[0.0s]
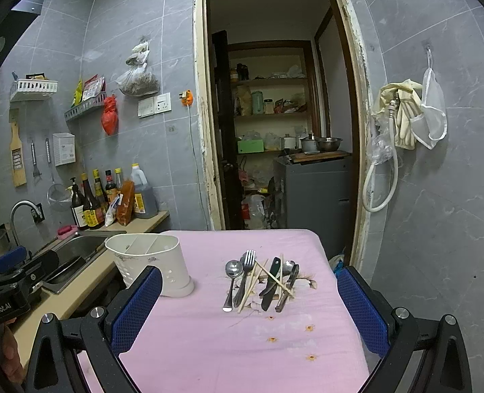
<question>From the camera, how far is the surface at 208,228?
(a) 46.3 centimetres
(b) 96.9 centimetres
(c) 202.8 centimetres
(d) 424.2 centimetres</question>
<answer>(b) 96.9 centimetres</answer>
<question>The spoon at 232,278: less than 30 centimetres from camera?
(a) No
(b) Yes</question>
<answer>(a) No</answer>
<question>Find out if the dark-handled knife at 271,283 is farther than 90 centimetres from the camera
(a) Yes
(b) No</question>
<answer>(b) No</answer>
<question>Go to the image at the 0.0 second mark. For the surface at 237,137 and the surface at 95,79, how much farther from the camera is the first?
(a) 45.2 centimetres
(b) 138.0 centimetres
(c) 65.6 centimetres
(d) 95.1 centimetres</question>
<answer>(b) 138.0 centimetres</answer>
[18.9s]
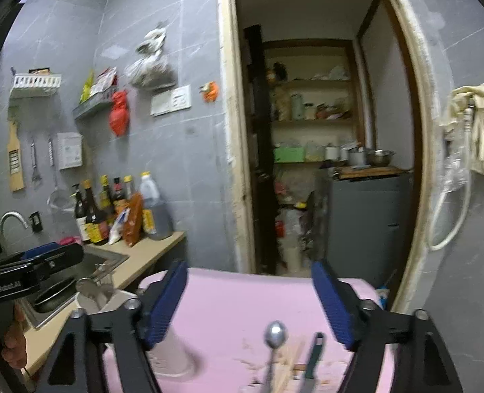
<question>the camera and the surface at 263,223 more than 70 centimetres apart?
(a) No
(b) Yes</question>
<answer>(b) Yes</answer>
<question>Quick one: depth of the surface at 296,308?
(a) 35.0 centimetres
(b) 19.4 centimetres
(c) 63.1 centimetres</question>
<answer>(a) 35.0 centimetres</answer>
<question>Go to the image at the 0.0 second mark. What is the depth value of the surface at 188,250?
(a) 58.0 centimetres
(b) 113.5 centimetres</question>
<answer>(a) 58.0 centimetres</answer>
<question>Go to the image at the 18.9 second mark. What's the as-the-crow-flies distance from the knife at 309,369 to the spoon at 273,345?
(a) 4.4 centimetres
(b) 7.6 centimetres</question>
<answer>(b) 7.6 centimetres</answer>
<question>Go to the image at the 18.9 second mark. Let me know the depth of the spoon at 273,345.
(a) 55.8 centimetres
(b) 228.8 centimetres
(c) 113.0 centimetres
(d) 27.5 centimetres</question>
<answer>(d) 27.5 centimetres</answer>
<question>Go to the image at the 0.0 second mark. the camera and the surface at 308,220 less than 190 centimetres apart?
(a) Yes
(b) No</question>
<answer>(a) Yes</answer>
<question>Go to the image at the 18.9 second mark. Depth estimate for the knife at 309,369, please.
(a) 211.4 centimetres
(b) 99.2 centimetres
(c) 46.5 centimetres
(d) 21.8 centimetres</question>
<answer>(d) 21.8 centimetres</answer>
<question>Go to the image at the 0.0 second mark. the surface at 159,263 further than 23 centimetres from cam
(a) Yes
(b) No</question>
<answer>(a) Yes</answer>
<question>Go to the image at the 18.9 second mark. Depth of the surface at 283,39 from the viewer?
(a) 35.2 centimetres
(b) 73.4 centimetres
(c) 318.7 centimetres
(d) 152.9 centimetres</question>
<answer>(d) 152.9 centimetres</answer>
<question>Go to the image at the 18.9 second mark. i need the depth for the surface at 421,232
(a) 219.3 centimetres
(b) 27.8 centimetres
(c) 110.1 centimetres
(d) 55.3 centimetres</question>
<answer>(d) 55.3 centimetres</answer>
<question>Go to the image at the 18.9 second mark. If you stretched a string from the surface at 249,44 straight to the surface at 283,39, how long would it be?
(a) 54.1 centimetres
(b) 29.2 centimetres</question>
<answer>(a) 54.1 centimetres</answer>
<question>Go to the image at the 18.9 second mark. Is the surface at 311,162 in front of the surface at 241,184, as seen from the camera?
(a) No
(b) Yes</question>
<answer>(a) No</answer>
